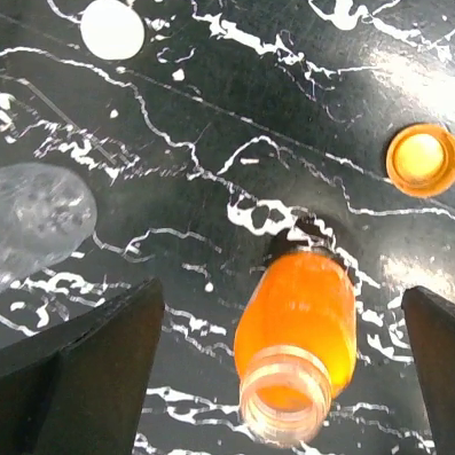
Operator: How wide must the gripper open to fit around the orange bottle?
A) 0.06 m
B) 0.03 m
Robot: A)
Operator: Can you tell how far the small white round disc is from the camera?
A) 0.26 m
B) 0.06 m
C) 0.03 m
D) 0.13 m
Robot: A)
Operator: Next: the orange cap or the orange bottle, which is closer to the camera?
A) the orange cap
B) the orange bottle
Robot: B)
